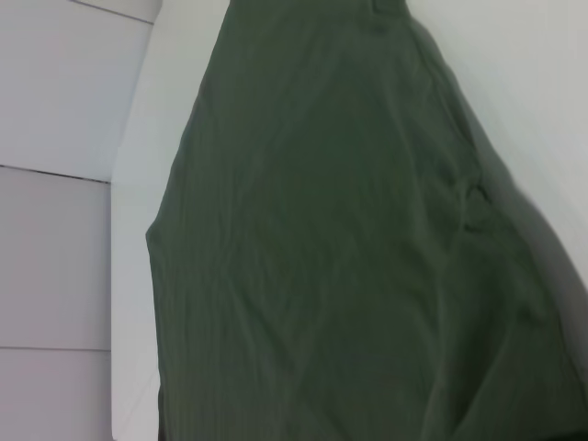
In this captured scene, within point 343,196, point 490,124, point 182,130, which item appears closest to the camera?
point 490,124

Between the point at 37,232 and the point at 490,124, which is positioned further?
the point at 37,232

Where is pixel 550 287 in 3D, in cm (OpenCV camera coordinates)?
(8.7, 2.2, 19.3)

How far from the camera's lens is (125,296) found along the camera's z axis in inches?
35.83

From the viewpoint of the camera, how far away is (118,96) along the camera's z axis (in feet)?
3.40

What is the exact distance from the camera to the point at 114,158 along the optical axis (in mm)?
1147

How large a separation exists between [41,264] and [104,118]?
29.4 centimetres

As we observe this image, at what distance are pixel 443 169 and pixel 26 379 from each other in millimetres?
878

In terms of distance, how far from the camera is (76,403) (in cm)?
91.9

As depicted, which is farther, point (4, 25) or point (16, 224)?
point (16, 224)

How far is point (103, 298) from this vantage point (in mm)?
1046

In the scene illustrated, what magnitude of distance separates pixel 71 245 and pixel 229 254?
0.70 m

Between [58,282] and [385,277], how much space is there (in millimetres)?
892

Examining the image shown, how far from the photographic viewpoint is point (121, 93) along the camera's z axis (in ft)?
3.39

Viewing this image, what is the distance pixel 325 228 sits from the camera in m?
0.34

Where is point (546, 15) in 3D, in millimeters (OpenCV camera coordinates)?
(94, -79, 214)

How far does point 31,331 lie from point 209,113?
0.59m

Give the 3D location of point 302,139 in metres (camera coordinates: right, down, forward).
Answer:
(0.002, -0.057, 0.382)

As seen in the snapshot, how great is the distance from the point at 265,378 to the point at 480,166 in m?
0.23

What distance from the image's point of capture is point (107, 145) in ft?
3.67

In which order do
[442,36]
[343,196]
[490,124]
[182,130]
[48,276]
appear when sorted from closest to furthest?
[490,124], [442,36], [343,196], [182,130], [48,276]

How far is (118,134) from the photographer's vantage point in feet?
3.62

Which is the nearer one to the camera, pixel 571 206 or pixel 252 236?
pixel 571 206
